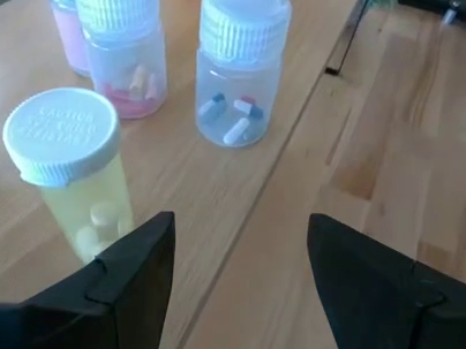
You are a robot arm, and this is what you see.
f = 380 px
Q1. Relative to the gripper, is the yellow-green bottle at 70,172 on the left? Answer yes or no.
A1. yes

